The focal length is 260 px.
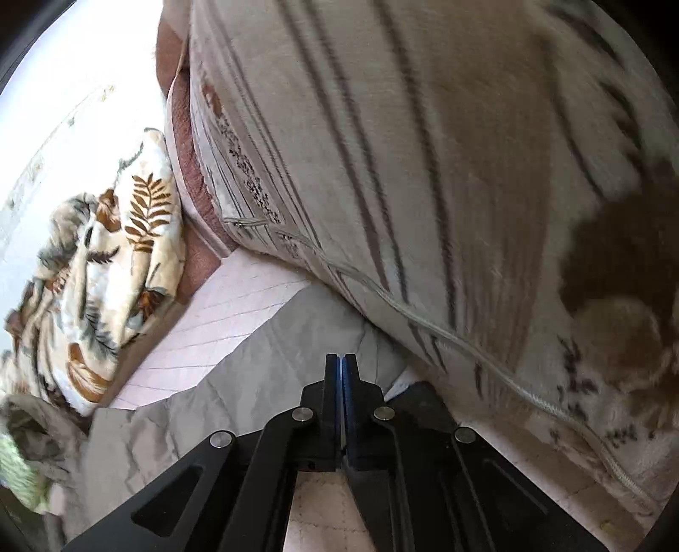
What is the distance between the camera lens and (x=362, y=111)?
0.203 feet

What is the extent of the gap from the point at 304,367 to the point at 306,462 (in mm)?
131

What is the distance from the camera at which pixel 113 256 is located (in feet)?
1.18

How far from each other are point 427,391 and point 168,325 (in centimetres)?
43.7

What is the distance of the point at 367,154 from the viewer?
75mm

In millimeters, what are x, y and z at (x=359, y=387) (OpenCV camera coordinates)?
(9, 35, 92)

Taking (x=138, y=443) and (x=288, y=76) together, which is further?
(x=138, y=443)

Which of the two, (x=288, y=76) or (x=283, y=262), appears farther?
(x=283, y=262)

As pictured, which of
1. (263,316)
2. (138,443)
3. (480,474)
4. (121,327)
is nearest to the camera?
(480,474)

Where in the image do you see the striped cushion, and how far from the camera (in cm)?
(424, 169), 6.0 cm

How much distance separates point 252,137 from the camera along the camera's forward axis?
146 millimetres

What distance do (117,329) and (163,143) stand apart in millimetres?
346

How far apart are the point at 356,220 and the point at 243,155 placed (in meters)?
0.14

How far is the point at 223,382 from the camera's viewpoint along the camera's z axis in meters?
0.21

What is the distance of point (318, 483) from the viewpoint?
0.14 meters

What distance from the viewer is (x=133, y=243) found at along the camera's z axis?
34.4 centimetres

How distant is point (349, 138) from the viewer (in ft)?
0.25

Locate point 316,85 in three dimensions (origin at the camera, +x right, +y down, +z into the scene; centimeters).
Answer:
(-0.6, -7.0, 6.7)
